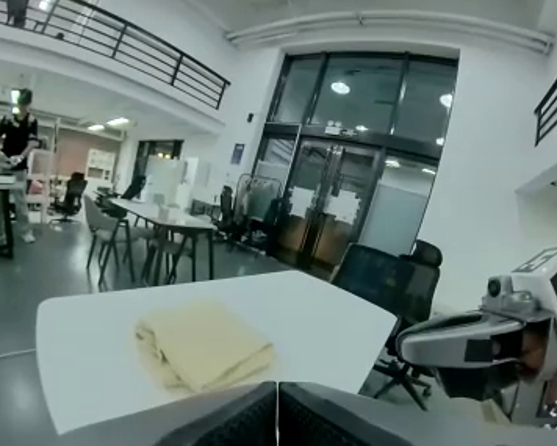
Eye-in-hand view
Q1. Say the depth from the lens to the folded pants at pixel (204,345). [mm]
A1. About 398mm from the camera.

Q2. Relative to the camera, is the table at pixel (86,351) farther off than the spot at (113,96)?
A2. No

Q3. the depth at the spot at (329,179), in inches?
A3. Somewhere near 172.1in.

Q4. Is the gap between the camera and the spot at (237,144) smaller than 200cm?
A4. No

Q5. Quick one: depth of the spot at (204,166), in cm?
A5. Somewhere near 556.7cm.

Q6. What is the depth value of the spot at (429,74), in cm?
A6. About 362.6cm from the camera.

